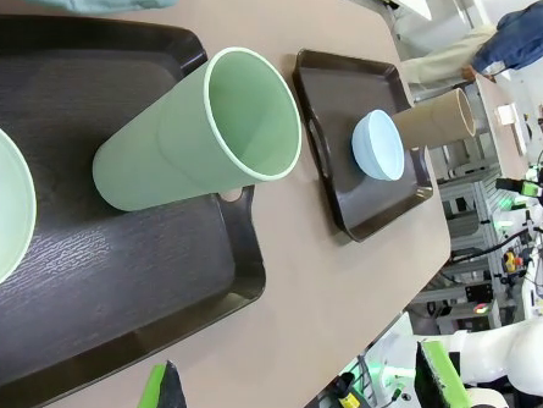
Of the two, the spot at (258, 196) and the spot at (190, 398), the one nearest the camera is the spot at (190, 398).
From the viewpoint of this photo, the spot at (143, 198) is 33 cm away.
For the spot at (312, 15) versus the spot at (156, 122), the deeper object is the spot at (312, 15).
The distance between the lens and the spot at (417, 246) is 84 cm.
